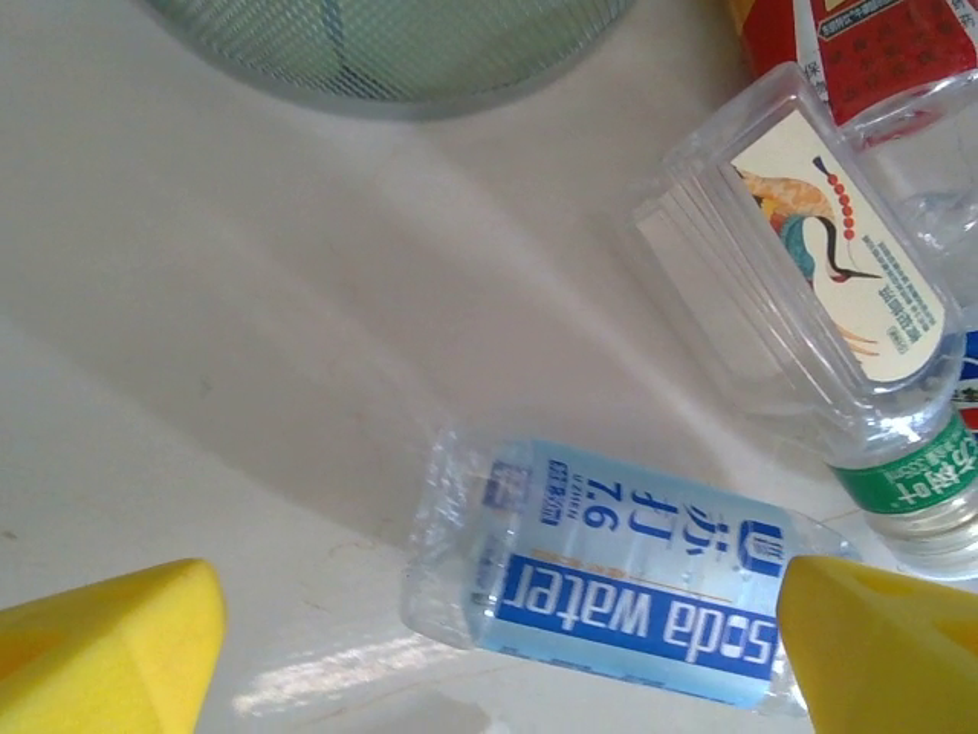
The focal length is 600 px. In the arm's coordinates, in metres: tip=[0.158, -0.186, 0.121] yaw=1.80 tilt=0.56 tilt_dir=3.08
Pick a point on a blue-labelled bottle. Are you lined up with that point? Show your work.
Blue-labelled bottle: at (566, 557)
Spot straight below the gripper: (455, 522)
Gap right in the image: about 0.025 m
Gap up in the image: about -0.007 m
Image right, in the arm's axes = (cos(yaw), sin(yaw)) = (cos(1.80), sin(1.80)) = (-0.227, 0.974)
Image up, in the arm's axes = (-sin(yaw), cos(yaw)) = (-0.974, -0.227)
Move = gap right * image right + gap up * image up = 0.025 * (-0.227, 0.974) + (-0.007) * (-0.974, -0.227) = (0.001, 0.026) m
Goal = tip + move = (0.158, -0.186) + (0.001, 0.026) = (0.159, -0.160) m
Length of the move = sqrt(0.001^2 + 0.026^2) = 0.026 m
Lined up (within 0.02 m)? 0.026 >= 0.02, so no
